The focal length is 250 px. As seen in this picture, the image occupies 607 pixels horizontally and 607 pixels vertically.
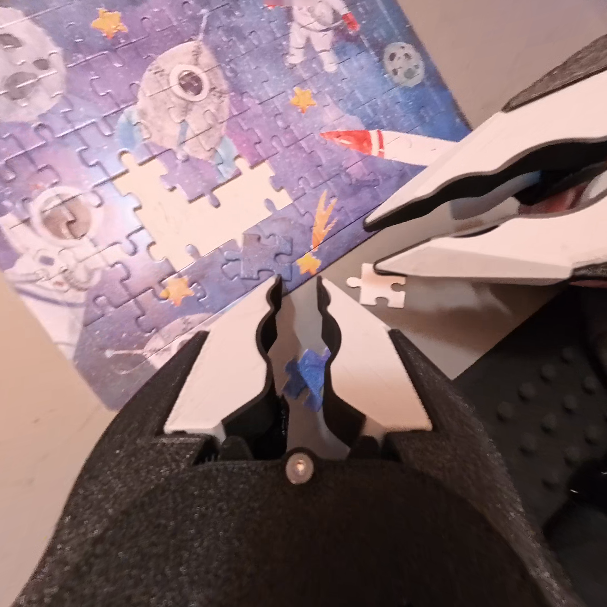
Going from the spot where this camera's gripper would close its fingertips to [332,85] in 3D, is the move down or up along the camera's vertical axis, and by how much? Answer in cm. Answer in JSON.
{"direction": "up", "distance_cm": 13.2}

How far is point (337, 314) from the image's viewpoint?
102 millimetres

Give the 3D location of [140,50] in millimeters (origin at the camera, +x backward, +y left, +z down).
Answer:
(-149, 95, -148)

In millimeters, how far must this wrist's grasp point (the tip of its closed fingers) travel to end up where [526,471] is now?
183

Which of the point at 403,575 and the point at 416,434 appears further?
the point at 416,434

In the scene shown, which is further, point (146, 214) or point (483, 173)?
point (146, 214)

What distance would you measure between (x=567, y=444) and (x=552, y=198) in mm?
155

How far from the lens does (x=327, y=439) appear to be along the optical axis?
0.525 feet

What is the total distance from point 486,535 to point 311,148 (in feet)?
0.619

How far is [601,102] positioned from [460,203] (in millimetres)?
53

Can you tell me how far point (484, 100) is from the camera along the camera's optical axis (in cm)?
19.5

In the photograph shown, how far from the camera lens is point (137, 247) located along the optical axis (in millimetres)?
144

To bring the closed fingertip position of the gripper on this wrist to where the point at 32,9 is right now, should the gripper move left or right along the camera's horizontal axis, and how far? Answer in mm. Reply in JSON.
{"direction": "left", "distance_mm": 148}

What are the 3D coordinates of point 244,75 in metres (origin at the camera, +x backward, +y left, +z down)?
(-0.160, 0.037, -0.143)

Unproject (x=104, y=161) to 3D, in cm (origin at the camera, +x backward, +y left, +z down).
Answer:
(-14.2, 11.1, -7.9)

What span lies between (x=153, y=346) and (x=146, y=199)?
0.084 m

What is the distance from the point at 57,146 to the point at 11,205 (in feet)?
0.128

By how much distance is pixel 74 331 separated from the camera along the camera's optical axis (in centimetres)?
13.6

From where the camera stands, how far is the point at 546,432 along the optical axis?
0.164 meters

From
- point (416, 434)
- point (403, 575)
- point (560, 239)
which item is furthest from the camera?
point (560, 239)

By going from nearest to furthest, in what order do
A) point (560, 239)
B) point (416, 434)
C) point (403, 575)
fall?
1. point (403, 575)
2. point (416, 434)
3. point (560, 239)

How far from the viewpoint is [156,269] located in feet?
0.476

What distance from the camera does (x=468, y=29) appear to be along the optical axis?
195mm

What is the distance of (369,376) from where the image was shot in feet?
0.248

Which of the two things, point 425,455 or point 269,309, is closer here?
point 425,455

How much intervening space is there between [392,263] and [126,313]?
0.465 ft

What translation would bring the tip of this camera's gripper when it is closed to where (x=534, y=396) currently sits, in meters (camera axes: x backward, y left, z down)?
(-0.014, -0.151, 0.075)
